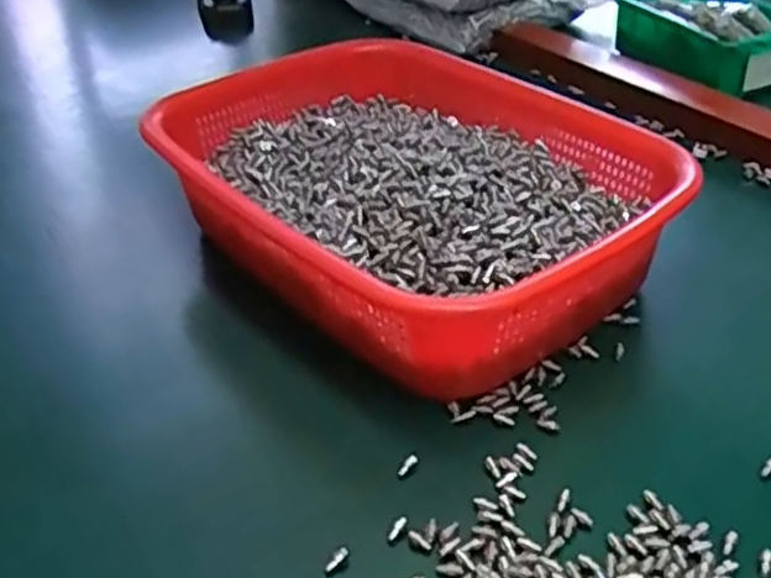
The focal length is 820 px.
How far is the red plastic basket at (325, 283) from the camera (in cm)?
46.9
